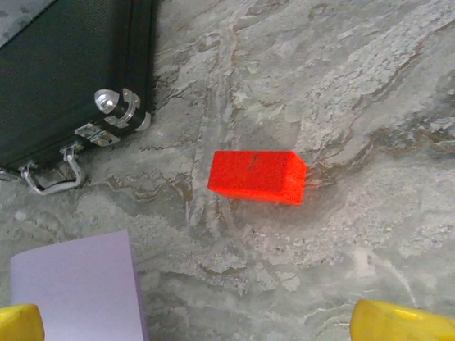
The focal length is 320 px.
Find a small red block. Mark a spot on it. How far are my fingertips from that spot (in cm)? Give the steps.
Where the fingertips would meet: pixel (197, 318), depth ≈ 9.3 cm
Small red block: pixel (270, 176), depth ≈ 20.4 cm
Forward = object depth - fingertip depth = 20.4 - 9.3 = 11.1 cm
Right of the fingertips ≈ 4.8 cm
Down from the fingertips ≈ -4.8 cm
Total distance = √(forward² + right² + down²) = √(11.1² + 4.8² + (-4.8)²) = 13.0 cm
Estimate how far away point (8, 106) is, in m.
0.41
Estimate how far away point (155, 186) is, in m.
0.31
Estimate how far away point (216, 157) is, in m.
0.23
